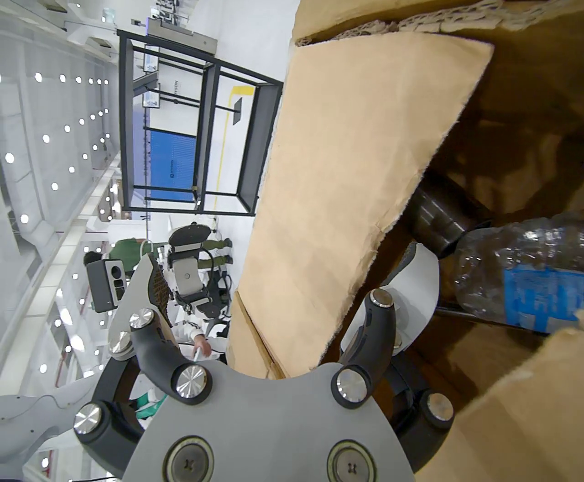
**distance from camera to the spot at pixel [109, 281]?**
Roughly 27.6 centimetres.

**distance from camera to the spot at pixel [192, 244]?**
I'd estimate 32.8 centimetres.

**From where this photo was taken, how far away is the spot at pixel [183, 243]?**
It's roughly 31.9 centimetres from the lens.

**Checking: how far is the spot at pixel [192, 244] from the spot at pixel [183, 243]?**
That's roughly 1.3 centimetres.

